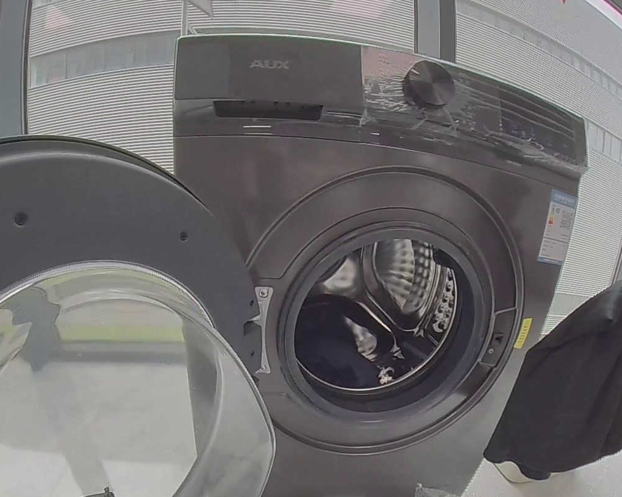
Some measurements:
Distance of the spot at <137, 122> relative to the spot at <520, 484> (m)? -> 1.696 m
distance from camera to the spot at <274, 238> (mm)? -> 406 mm
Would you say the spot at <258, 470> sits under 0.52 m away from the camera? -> yes
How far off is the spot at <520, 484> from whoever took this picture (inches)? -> 26.4 in
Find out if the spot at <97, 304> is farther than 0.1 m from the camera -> yes
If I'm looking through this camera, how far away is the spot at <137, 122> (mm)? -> 1073 mm
